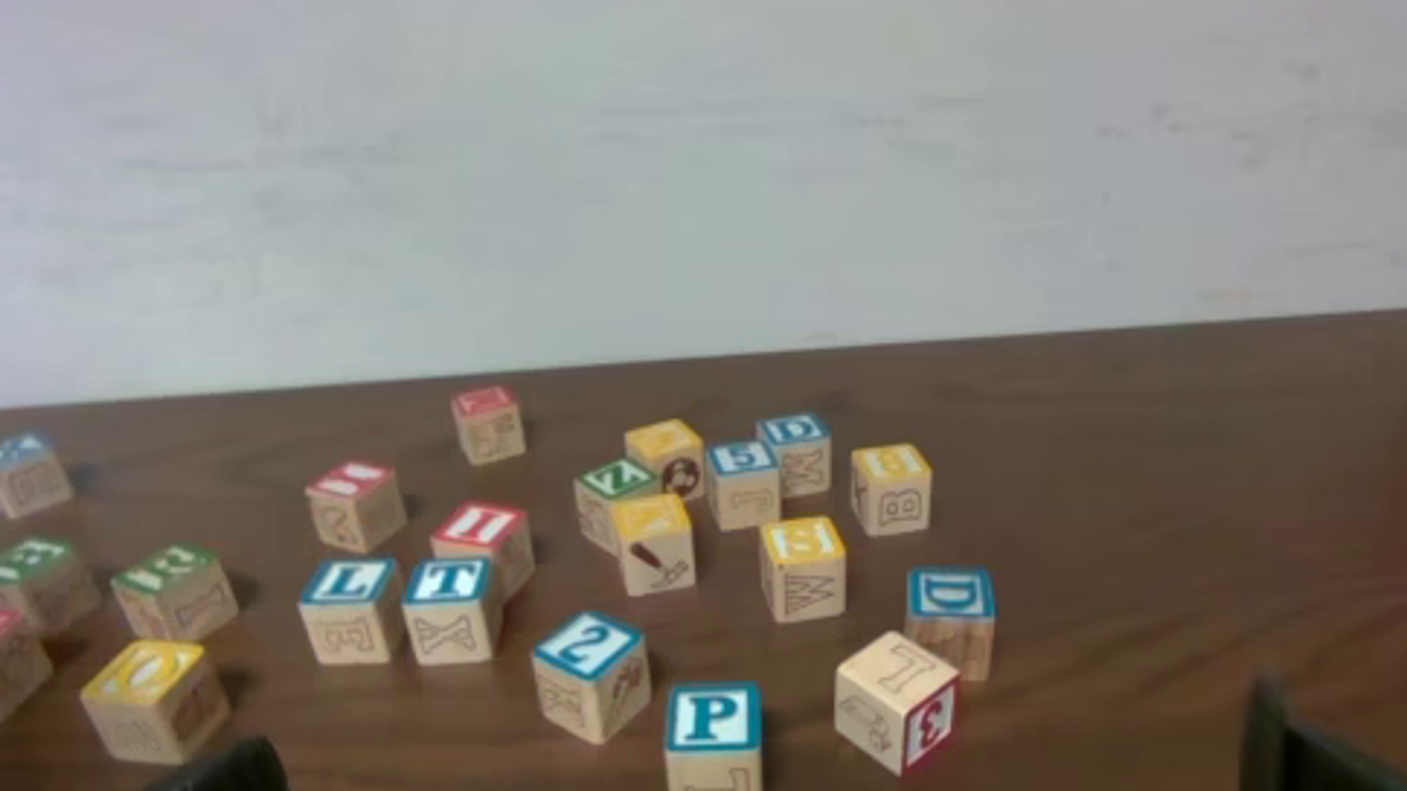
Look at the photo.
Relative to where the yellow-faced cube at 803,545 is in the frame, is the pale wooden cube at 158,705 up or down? down
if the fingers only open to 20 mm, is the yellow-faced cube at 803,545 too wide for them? yes
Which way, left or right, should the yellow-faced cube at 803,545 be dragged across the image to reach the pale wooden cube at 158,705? left
